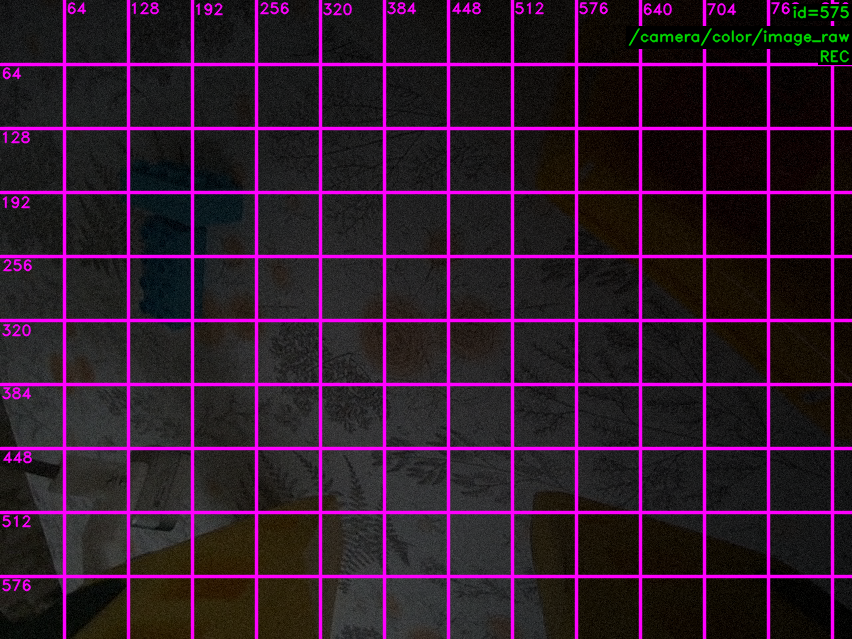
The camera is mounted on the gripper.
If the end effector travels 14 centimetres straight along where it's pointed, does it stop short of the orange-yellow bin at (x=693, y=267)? No
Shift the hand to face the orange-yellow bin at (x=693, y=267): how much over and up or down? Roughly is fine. 7 centimetres right, 2 centimetres up
